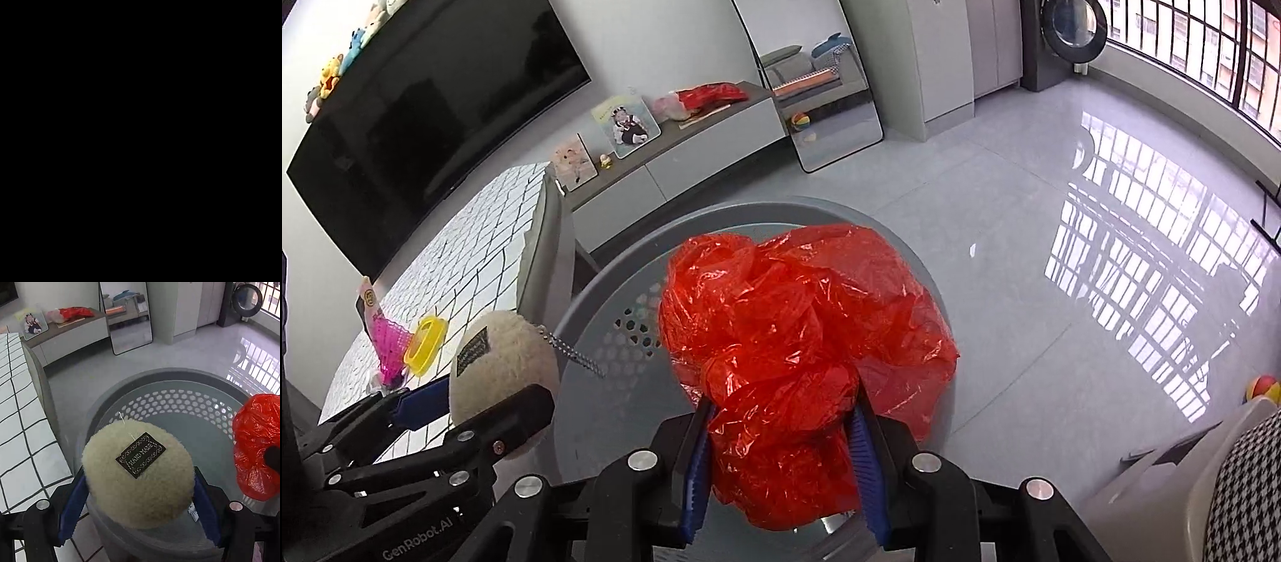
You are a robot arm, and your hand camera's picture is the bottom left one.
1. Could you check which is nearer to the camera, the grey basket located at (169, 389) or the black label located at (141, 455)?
the black label
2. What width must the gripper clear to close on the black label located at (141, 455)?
1.6 cm
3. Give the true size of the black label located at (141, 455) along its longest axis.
2.4 cm
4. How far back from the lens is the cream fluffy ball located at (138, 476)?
9.4 cm
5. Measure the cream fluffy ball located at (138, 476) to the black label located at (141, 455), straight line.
1.2 cm
